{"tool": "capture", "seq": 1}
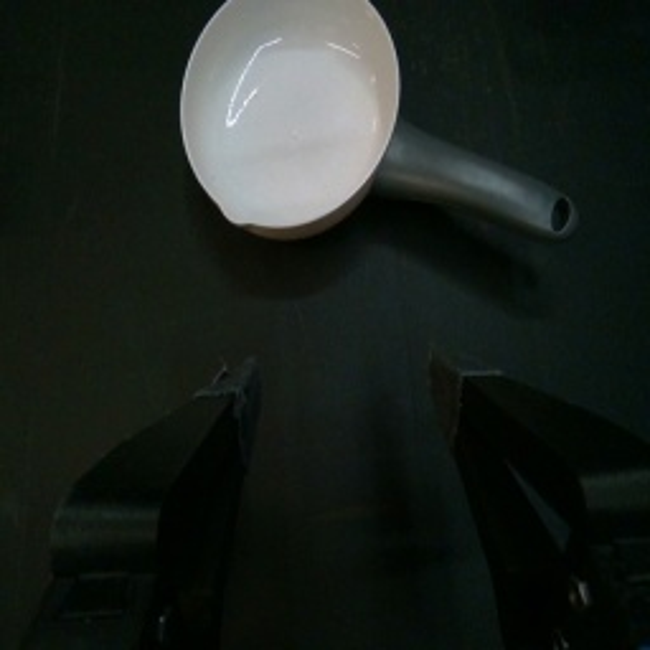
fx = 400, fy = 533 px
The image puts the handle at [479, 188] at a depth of 6.8 inches.
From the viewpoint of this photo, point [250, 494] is 7.1 inches away.
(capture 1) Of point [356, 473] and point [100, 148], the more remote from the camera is point [100, 148].
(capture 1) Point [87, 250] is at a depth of 8.5 inches.
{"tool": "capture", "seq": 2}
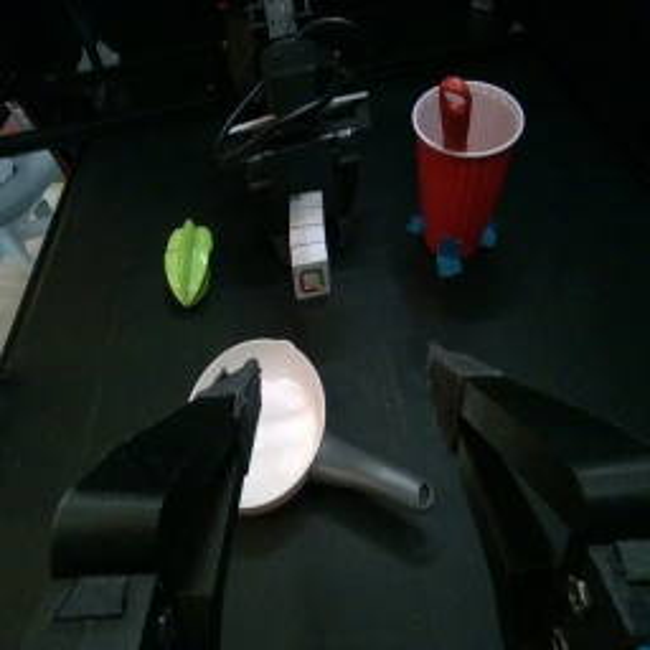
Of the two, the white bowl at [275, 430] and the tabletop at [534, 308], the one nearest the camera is the white bowl.
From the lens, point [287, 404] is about 12.7 inches away.
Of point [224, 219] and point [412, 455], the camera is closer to point [412, 455].
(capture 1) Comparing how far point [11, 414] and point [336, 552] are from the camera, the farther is point [11, 414].
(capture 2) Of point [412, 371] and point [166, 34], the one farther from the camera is point [166, 34].
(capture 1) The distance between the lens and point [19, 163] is 9.3 inches.
